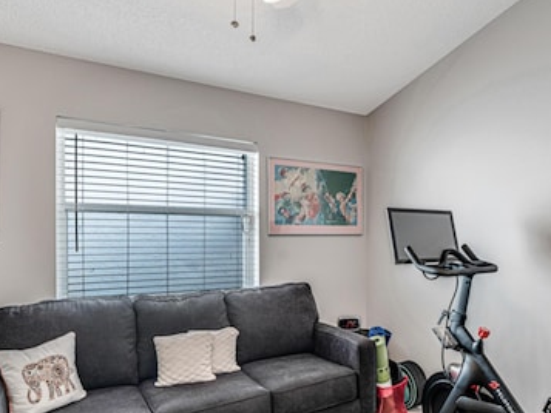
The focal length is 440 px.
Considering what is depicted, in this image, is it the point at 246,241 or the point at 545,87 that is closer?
the point at 545,87

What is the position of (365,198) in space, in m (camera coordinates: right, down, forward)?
(0.87, -0.07, 4.09)

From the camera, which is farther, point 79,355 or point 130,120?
point 130,120

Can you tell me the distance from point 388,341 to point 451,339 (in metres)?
1.19

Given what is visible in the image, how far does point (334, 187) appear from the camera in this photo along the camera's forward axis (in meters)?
3.95

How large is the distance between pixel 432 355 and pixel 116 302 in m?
2.34

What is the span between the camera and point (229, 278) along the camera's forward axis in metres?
3.57

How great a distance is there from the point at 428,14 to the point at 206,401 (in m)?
2.70

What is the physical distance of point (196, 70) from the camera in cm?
331

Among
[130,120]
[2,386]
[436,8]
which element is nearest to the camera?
[2,386]

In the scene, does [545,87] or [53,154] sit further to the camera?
[53,154]

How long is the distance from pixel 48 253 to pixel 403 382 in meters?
2.60

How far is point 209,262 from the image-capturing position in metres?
3.50

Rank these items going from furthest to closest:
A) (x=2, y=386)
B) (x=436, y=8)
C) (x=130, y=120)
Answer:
(x=130, y=120) → (x=436, y=8) → (x=2, y=386)

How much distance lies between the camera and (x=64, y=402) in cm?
235

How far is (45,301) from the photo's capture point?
9.66ft

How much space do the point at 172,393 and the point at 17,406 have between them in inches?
27.5

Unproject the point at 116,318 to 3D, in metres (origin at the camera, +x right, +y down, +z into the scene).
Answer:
(-0.96, 0.70, 2.83)

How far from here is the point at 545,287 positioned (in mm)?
2440

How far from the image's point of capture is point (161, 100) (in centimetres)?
336

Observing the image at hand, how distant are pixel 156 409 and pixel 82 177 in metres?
1.64

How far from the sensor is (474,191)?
2960 mm

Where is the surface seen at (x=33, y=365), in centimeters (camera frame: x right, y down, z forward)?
(-121, 83, 239)
